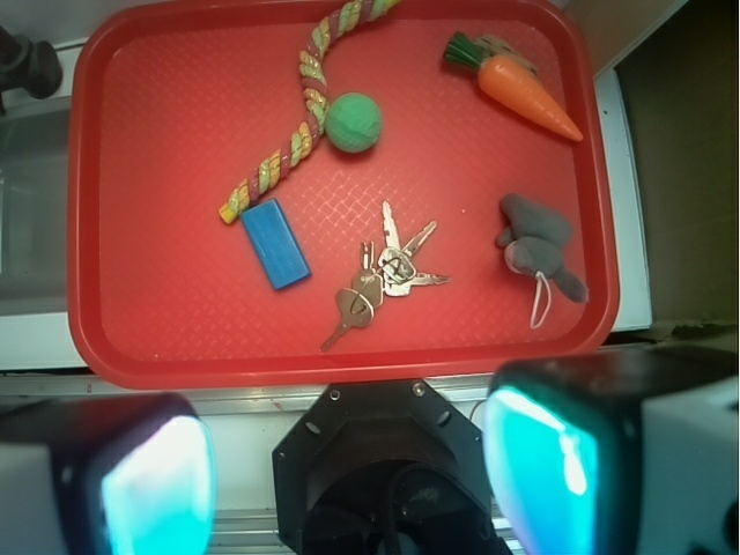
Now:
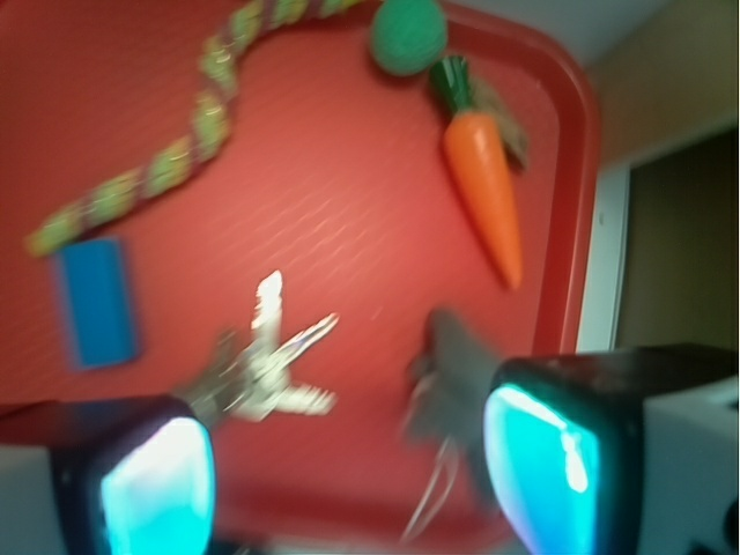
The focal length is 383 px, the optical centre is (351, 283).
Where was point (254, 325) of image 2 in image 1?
[382, 238]
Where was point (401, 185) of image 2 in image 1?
[456, 122]
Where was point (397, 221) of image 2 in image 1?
[459, 147]
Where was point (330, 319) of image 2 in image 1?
[430, 225]
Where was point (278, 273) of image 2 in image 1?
[386, 202]
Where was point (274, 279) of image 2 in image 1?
[385, 207]
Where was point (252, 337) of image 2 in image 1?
[383, 245]
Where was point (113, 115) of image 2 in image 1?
[246, 121]
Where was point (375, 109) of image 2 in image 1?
[423, 74]
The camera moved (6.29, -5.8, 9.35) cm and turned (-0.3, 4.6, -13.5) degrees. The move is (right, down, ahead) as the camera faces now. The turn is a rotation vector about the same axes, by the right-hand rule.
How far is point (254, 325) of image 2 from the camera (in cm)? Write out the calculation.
In image 1: (382, 238)
Lens distortion: small
Corrected for the turn = (382, 238) rotated by (0.3, -4.6, 13.5) degrees = (361, 241)
Parallax in x = 361 − 254 = 107 px
Pixels from centre = 361 − 351 = 10 px
Depth = (focal length × move right − pixels from centre × move ahead) ÷ parallax = (383 × 6.29 − 10 × 9.35) ÷ 107 = (2409.07 − 93.5) ÷ 107 = 2315.57 ÷ 107 = 21.6 cm
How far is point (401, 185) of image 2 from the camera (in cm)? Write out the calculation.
In image 1: (456, 122)
Lens distortion: small
Corrected for the turn = (456, 122) rotated by (0.3, -4.6, 13.5) degrees = (458, 148)
Parallax in x = 458 − 401 = 57 px
Pixels from centre = 458 − 351 = 107 px
Depth = (focal length × move right − pixels from centre × move ahead) ÷ parallax = (383 × 6.29 − 107 × 9.35) ÷ 57 = (2409.07 − 1000.45) ÷ 57 = 1408.62 ÷ 57 = 24.7 cm
